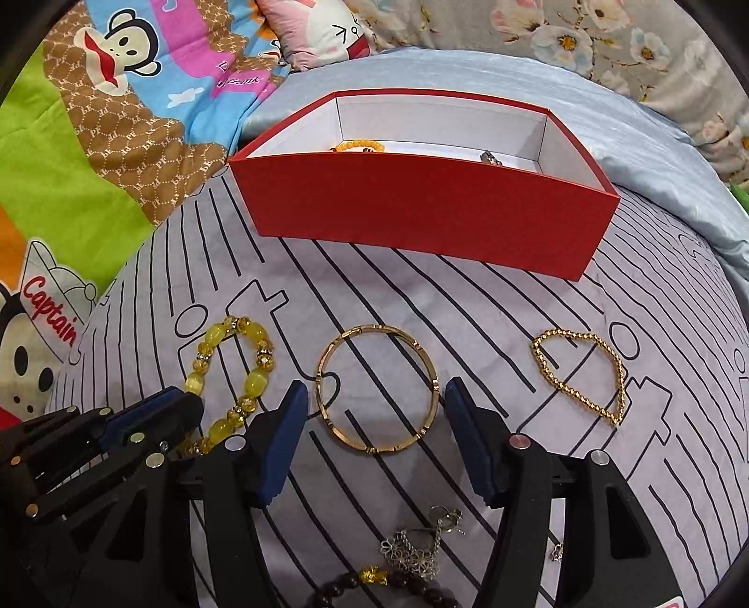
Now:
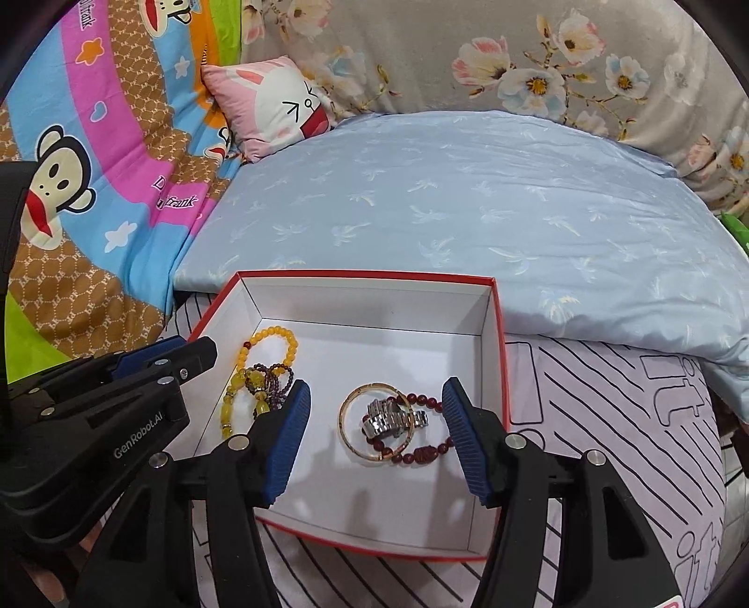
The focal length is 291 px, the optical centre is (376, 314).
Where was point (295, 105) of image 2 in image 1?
[343, 30]
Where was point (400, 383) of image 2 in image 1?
hidden
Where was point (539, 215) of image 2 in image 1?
[571, 113]
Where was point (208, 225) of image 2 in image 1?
[272, 97]
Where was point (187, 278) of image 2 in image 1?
[262, 119]
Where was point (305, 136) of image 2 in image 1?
[350, 57]
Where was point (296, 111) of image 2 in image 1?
[344, 34]
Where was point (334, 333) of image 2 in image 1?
[416, 145]
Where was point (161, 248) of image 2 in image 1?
[229, 105]
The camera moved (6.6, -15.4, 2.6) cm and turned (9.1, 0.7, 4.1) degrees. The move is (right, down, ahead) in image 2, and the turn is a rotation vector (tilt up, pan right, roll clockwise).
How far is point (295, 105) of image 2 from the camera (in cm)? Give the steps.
Same point in image 1: (343, 30)
Lens distortion: too large to triangulate
Depth by eye ~ 65.0 cm
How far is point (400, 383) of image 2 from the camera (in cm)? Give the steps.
Same point in image 1: hidden, so can't triangulate
Depth by eye ~ 22.4 cm
